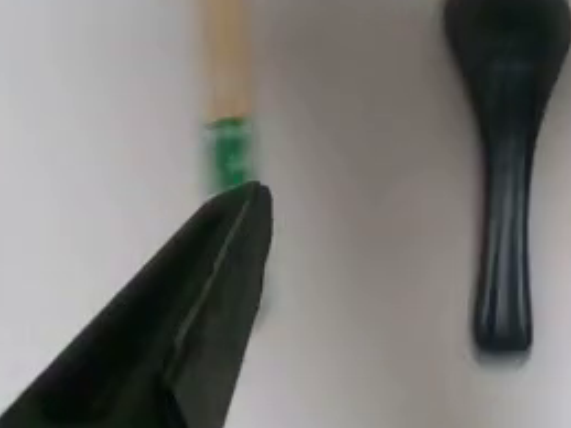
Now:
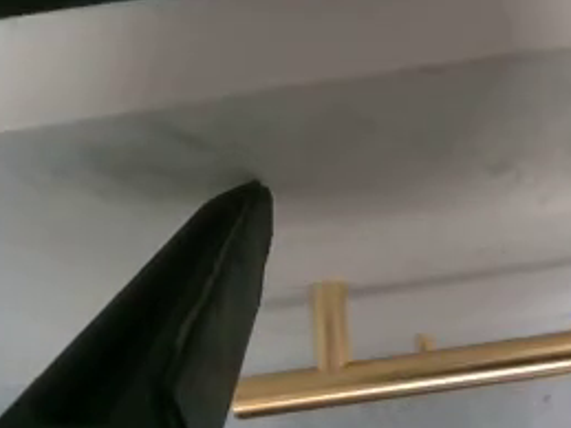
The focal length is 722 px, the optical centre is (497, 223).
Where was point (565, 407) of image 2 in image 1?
hidden
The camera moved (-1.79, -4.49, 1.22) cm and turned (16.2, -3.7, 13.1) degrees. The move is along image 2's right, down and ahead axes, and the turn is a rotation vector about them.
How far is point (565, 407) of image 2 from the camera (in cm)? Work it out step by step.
In image 1: hidden, so can't triangulate
Depth by eye: about 63.2 cm
